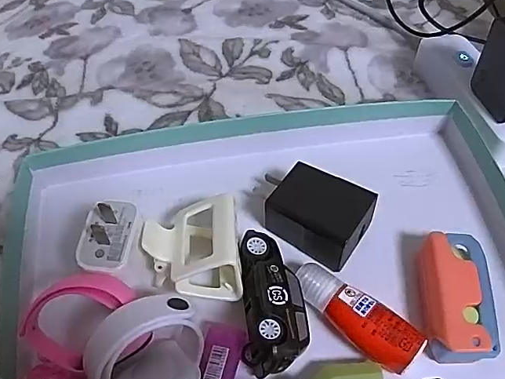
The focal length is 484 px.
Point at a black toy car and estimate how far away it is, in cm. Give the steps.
Position in the image: (273, 306)
Endpoints: (271, 236), (277, 373)
Span in the image = √((277 − 271)² + (373 − 236)²) = 137 px
True span ≈ 6.6 cm
Distance = focal length × true span ÷ span in the image = 484 × 6.6 ÷ 137 = 23.3 cm
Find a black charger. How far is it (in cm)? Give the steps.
Position in the image: (320, 212)
Endpoints: (272, 191), (362, 236)
Span in the image = √((362 − 272)² + (236 − 191)²) = 101 px
True span ≈ 5.3 cm
Distance = focal length × true span ÷ span in the image = 484 × 5.3 ÷ 101 = 25.4 cm
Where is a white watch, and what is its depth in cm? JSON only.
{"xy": [145, 354], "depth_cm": 22.2}
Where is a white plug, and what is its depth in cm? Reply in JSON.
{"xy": [106, 235], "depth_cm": 23.1}
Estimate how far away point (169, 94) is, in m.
0.34
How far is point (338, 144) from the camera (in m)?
0.30
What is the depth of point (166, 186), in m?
0.30
